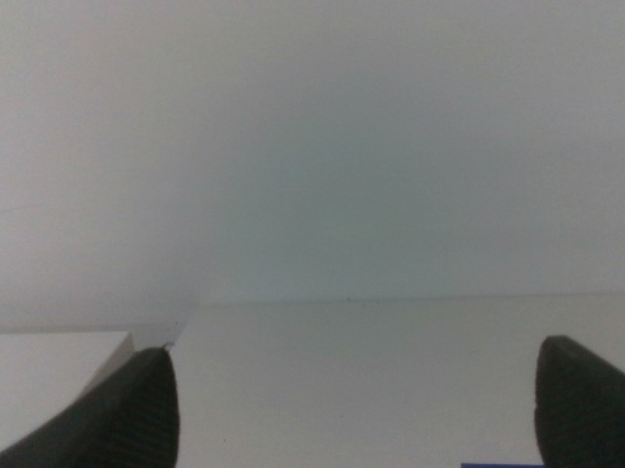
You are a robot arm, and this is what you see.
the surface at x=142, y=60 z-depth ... 59cm
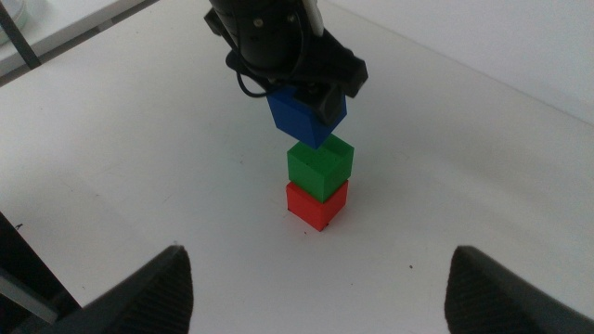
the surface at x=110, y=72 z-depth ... 65cm
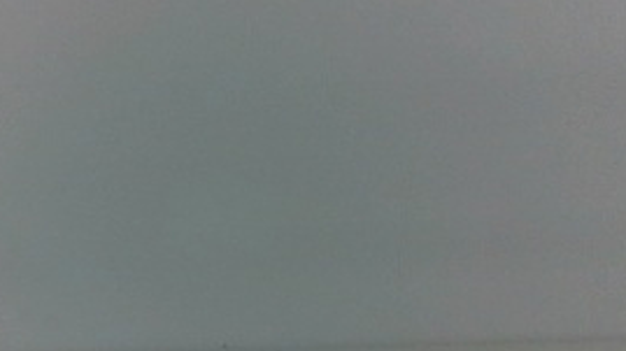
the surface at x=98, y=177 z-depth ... 62cm
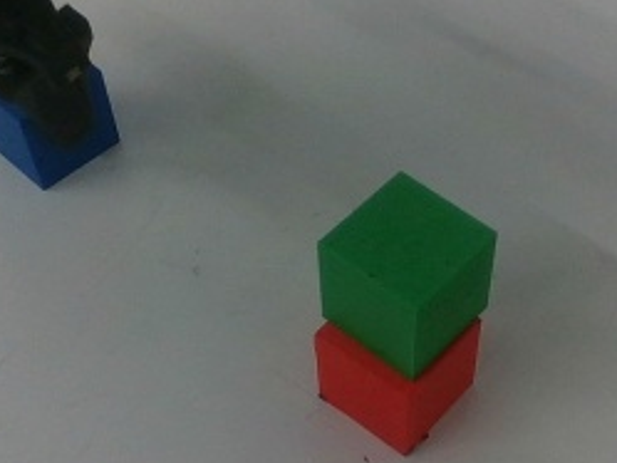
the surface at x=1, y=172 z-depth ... 58cm
